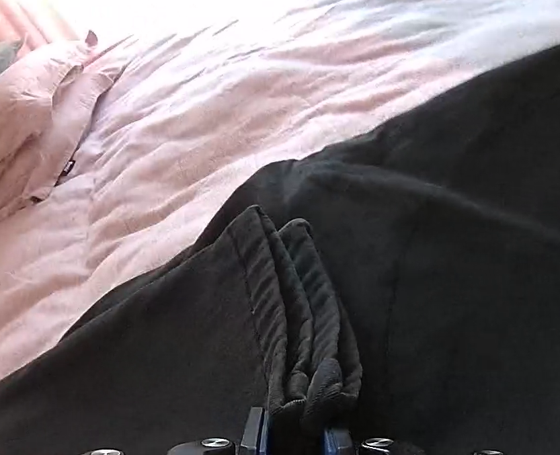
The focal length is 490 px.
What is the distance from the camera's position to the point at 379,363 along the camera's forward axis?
0.577 ft

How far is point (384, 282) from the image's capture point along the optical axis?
0.660 ft

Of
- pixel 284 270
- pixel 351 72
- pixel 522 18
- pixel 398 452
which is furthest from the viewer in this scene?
pixel 351 72

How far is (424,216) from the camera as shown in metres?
0.212

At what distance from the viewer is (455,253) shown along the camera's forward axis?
195 millimetres

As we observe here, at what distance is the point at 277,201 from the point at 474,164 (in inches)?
4.13

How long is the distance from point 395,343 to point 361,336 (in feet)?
0.044

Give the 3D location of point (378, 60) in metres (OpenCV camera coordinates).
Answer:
(0.094, -0.165, 0.469)

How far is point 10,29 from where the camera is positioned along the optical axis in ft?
5.076

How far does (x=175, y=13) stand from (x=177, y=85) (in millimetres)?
608

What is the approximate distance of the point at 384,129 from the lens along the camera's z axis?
0.266 meters

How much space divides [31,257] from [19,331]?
0.139 meters

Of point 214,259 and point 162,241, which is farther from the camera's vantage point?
point 162,241

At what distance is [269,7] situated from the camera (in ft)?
2.715

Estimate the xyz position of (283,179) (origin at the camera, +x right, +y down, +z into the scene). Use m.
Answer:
(0.002, -0.027, 0.285)

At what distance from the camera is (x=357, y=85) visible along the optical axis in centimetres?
45.0

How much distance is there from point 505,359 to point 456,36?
0.358 m

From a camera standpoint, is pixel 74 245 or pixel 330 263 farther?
pixel 74 245

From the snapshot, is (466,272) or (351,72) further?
(351,72)

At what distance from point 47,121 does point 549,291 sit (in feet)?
2.363

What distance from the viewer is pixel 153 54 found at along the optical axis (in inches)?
39.37

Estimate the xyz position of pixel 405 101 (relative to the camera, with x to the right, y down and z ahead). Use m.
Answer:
(0.096, -0.099, 0.375)

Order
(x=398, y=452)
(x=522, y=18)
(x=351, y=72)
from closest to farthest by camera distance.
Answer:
(x=398, y=452) → (x=522, y=18) → (x=351, y=72)
